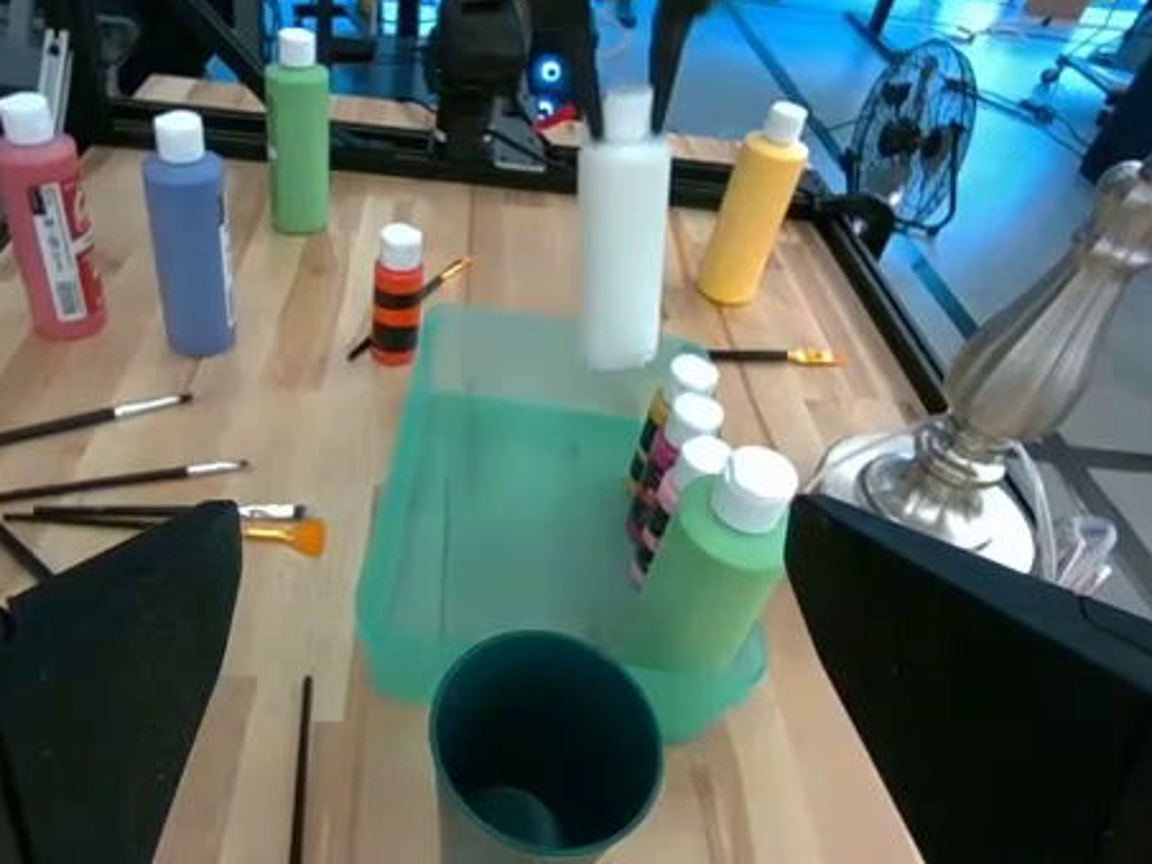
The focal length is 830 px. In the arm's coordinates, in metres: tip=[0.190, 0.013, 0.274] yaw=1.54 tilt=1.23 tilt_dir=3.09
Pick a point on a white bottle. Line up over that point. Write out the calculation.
White bottle: at (628, 159)
Spot straight below the gripper: below the picture
Gap right in the picture ≈ 0.083 m
Gap up in the picture ≈ 0.333 m
Picture right, in the arm's axes = (cos(yaw), sin(yaw)) = (cos(1.54), sin(1.54)) = (0.031, 1.000)
Picture up, in the arm's axes = (-sin(yaw), cos(yaw)) = (-1.000, 0.031)
Move = gap right * picture right + gap up * picture up = 0.083 * (0.031, 1.000) + 0.333 * (-1.000, 0.031) = (-0.330, 0.093) m
New position = tip + move = (0.190, 0.013) + (-0.330, 0.093) = (-0.140, 0.106) m
Distance to move = sqrt((-0.330)^2 + 0.093^2) = 0.343 m
Lined up before moving (within 0.02 m)? 0.343 >= 0.02, so no
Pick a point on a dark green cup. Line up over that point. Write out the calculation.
Dark green cup: at (544, 727)
Spot straight below the gripper: below the picture
Gap right in the picture ≈ 0.040 m
Gap up in the picture ≈ 0.101 m
Picture right, in the arm's axes = (cos(yaw), sin(yaw)) = (cos(1.54), sin(1.54)) = (0.031, 1.000)
Picture up, in the arm's axes = (-sin(yaw), cos(yaw)) = (-1.000, 0.031)
Move = gap right * picture right + gap up * picture up = 0.040 * (0.031, 1.000) + 0.101 * (-1.000, 0.031) = (-0.100, 0.043) m
New position = tip + move = (0.190, 0.013) + (-0.100, 0.043) = (0.090, 0.056) m
Distance to move = sqrt((-0.100)^2 + 0.043^2) = 0.109 m
Lined up before moving (within 0.02 m)? 0.109 >= 0.02, so no
